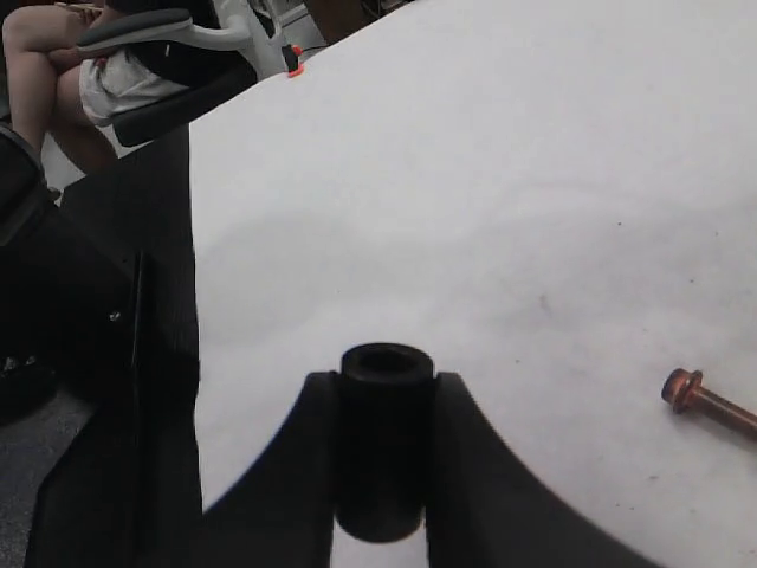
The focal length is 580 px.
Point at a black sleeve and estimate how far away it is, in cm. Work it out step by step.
Location: (382, 439)
Endpoints: (382, 542), (388, 344)
Apparent size = sqrt((388 - 382)**2 + (542 - 344)**2) = 198 px
True size ~ 3.7 cm
Distance = focal length * true size / apparent size = 580 * 3.7 / 198 = 10.8 cm
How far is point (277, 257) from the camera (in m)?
0.419
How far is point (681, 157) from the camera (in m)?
0.332
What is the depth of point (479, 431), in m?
0.097
